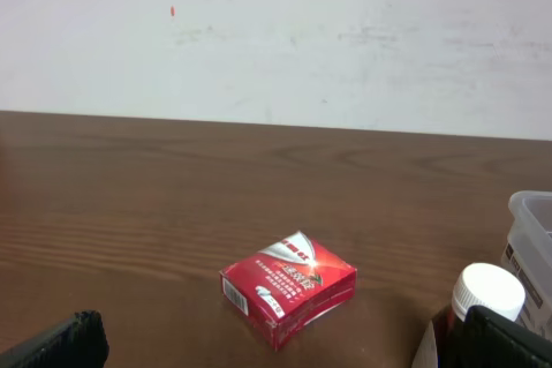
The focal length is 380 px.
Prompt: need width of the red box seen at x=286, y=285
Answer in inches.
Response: Around 3.4 inches

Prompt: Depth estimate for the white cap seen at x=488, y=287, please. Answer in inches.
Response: Around 7.2 inches

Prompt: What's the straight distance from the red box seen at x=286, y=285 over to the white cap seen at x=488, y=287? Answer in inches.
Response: Around 5.4 inches

